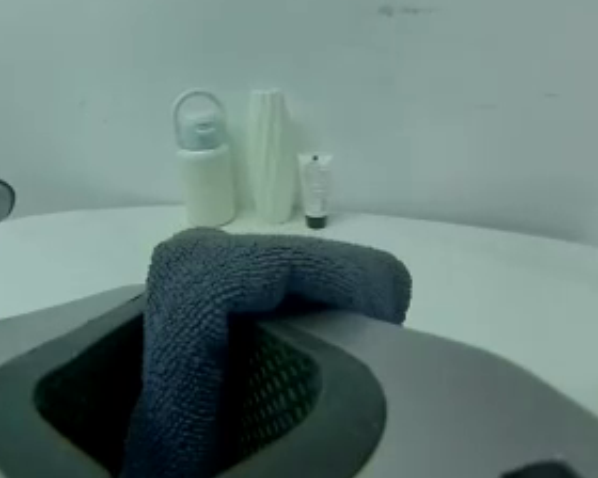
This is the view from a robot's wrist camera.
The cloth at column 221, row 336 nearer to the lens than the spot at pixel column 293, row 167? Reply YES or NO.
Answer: YES
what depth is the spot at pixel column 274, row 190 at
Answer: 497 mm
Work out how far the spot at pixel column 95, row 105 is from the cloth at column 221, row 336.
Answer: 608 mm
